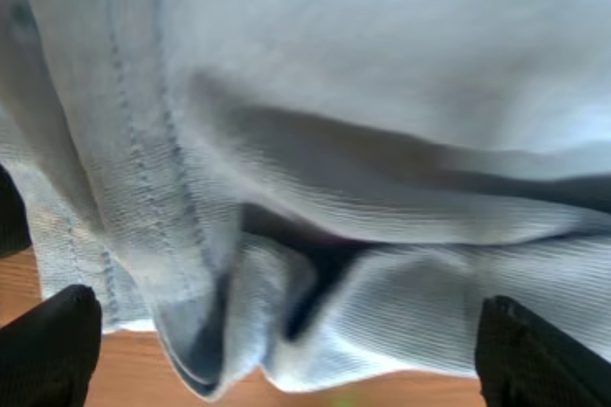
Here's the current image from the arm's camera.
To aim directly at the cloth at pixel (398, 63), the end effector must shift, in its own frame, up.
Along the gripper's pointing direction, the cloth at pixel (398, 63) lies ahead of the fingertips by 1.3 centimeters.
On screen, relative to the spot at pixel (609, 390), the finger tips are higher.
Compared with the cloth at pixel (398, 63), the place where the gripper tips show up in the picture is lower.
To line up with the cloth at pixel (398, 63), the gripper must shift right.
